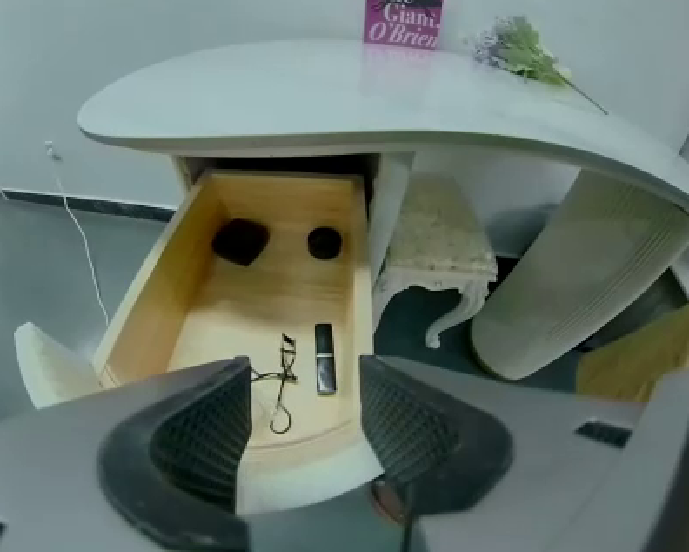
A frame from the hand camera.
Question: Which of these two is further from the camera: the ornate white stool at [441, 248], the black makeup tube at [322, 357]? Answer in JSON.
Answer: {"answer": "ornate white stool"}

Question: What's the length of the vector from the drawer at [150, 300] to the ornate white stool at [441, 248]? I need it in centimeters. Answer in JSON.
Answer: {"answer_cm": 52.2}

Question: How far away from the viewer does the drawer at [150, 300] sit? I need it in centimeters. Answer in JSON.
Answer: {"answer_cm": 21.6}

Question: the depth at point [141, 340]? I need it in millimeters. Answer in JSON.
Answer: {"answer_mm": 205}

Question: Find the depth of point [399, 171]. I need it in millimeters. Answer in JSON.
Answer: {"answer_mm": 328}

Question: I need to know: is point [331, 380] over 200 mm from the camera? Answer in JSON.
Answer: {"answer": true}

